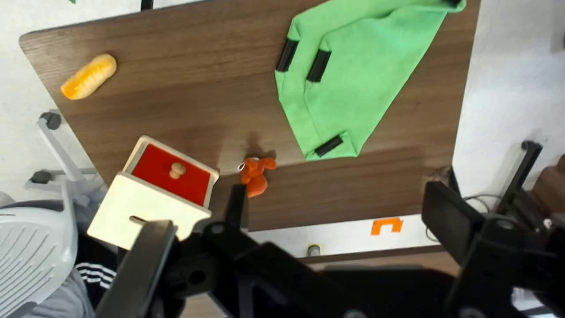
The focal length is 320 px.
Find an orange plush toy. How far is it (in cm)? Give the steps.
Location: (252, 168)
Endpoints: (256, 158), (256, 195)
Span in pixels = 195 - 158 = 37 px
True span ≈ 6.4 cm
Distance = focal length · true span / span in pixels = 320 · 6.4 / 37 = 55.4 cm
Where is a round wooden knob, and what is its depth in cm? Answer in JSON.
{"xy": [177, 167], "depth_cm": 52.7}
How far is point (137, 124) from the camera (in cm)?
53.0
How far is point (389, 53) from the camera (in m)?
0.44
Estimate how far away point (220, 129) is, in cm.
53.0
